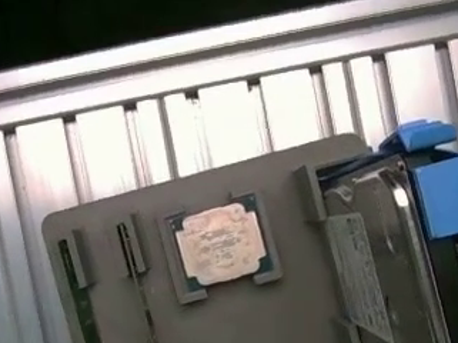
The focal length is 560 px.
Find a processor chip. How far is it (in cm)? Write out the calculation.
Location: (221, 242)
Edge pixels: (180, 255), (260, 234)
Span in pixels = sqrt((260 - 180)**2 + (255 - 234)**2) = 83 px
True span ~ 5.0 cm
Depth = focal length * true span / span in pixels = 560 * 5.0 / 83 = 33.7 cm
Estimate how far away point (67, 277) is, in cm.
33.9
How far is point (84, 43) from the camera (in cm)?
116.9
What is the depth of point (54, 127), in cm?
36.1
